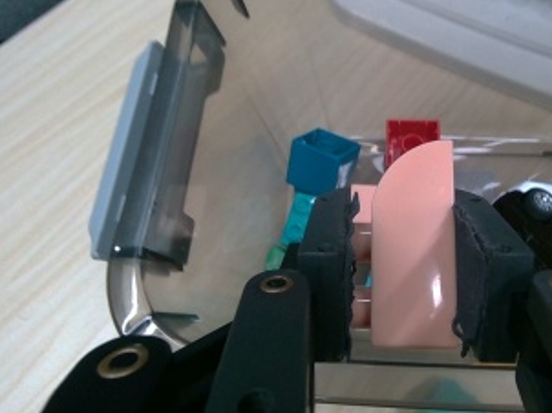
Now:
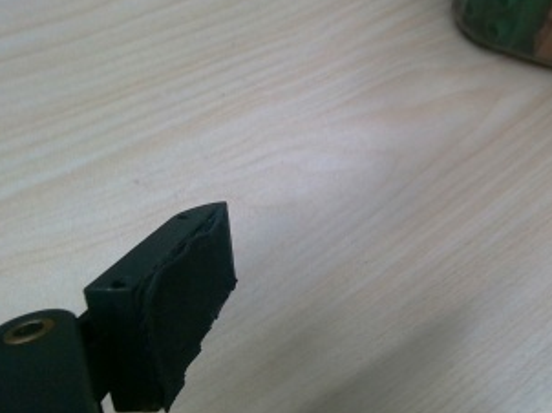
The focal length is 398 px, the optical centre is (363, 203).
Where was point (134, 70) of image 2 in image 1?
out of view
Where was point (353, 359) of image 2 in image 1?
out of view
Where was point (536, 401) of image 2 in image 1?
out of view
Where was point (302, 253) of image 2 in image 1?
out of view
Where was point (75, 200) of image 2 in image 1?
out of view
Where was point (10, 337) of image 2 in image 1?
on the gripper
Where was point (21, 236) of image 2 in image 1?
out of view
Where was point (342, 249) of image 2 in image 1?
out of view
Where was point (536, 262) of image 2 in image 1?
out of view
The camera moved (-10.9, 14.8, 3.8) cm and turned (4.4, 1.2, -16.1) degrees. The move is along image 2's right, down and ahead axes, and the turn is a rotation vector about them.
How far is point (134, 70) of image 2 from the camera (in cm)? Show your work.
Same point in image 1: out of view, so can't triangulate
Depth ≈ 16.3 cm
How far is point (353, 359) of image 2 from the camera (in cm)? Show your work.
Same point in image 1: out of view, so can't triangulate
Depth ≈ 12.4 cm
